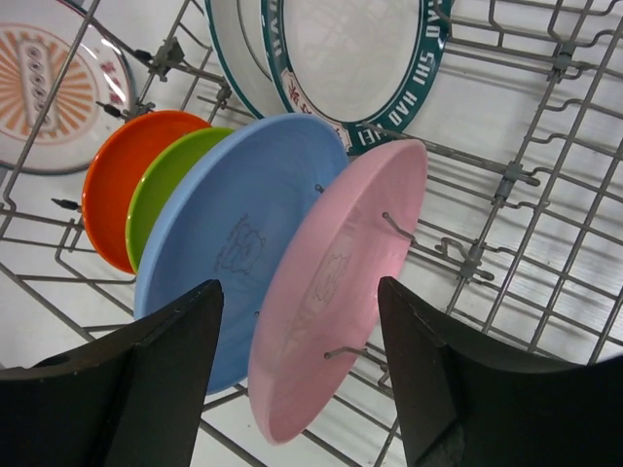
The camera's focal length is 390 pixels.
Operator: find the forward offset of the white plate @ x=234, y=49 from the fingertips along the gripper's pointing direction
Robot: 17 cm
Operator: The white plate @ x=234, y=49 left of the gripper?
Robot: yep
Operator: how far is the teal-rim plate @ x=360, y=58 off the gripper centerline, left or right?
Robot: 4 cm to the right
Operator: need to line the fingers up with the smaller green plate @ x=161, y=190, which way, left or right?
Robot: left
Operator: Distance between end-effector fingertips and the pink plate @ x=341, y=282?
Robot: 12 cm
Operator: Looking down the gripper's axis, how far ahead of the tips is the orange plate @ x=112, y=175?
Robot: 14 cm
Operator: With a tolerance of 3 cm, is the gripper pointed at the light blue plate @ x=234, y=233?
Robot: nope
Operator: Left or right of the claw is the orange plate @ x=112, y=175?
Robot: left
